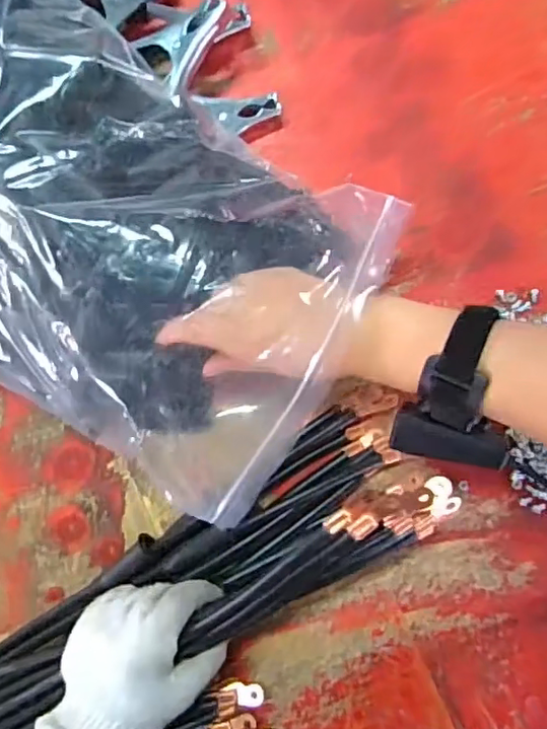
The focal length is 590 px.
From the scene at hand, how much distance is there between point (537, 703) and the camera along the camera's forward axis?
519 millimetres

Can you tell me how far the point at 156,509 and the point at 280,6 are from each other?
43.2 cm

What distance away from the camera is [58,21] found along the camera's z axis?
0.375 metres

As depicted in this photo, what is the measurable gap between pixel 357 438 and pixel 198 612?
0.609 ft

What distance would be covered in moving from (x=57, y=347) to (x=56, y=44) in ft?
0.633

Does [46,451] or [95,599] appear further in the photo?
[46,451]

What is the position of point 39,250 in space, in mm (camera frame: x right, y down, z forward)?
(-144, -70, 354)

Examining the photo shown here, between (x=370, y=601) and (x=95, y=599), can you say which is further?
(x=370, y=601)

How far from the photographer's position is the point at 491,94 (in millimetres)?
496

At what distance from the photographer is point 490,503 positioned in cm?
50.5

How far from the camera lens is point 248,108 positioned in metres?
0.468

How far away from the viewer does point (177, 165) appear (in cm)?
38.3

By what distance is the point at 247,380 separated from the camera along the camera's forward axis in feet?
1.641

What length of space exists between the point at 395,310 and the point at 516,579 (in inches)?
11.53

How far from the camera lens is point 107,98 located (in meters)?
0.368

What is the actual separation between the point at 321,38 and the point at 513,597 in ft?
1.633

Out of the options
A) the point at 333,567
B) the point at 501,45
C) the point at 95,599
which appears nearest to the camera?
the point at 333,567

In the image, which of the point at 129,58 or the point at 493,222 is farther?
the point at 493,222

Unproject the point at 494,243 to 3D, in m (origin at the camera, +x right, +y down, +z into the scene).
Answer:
(0.183, -0.101, 0.502)

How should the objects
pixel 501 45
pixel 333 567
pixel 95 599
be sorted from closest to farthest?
pixel 333 567
pixel 95 599
pixel 501 45

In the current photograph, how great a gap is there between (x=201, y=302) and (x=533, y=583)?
0.380m

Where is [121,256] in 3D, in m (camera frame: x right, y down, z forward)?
(-0.091, -0.065, 0.346)

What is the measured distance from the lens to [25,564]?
50.1cm
